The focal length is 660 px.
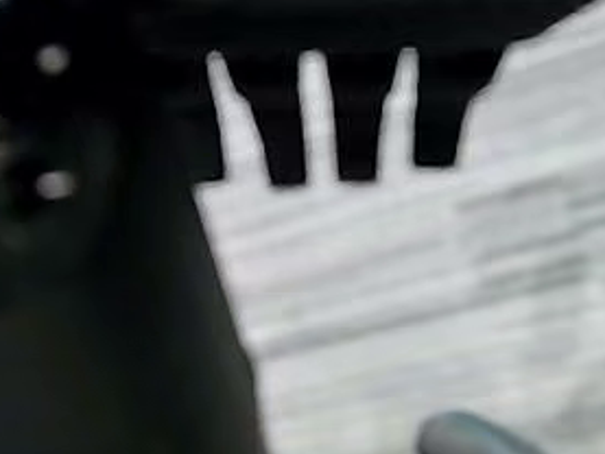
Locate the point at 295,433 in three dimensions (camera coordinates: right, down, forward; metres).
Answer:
(-0.005, 0.200, 0.659)

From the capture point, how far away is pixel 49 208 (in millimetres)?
64

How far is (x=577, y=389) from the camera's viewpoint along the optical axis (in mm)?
580

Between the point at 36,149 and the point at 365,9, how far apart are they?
0.112 ft

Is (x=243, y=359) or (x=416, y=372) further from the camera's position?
(x=416, y=372)

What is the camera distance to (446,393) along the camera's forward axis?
61.6 cm

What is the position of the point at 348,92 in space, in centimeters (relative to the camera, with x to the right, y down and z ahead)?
(0.9, -2.6, 12.3)

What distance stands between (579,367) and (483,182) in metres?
0.189

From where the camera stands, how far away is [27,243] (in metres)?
0.064

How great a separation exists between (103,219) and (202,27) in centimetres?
2.2

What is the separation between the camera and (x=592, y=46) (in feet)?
1.996

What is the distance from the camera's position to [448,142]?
14.0 cm

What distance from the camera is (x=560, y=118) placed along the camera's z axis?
2.004 ft

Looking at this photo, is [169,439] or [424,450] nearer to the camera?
[169,439]

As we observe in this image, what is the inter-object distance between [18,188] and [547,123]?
2.031 feet

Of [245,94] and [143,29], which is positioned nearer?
[143,29]

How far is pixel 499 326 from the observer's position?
0.608 meters

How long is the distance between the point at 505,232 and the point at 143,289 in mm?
582

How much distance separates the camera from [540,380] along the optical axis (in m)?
0.591

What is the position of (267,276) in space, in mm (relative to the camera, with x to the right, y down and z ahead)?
(-36, 51, 692)

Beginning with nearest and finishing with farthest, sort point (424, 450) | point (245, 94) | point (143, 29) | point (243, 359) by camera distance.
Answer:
point (143, 29) → point (243, 359) → point (245, 94) → point (424, 450)

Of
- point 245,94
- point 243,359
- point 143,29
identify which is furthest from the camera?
point 245,94

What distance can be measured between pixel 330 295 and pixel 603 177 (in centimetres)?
28.7
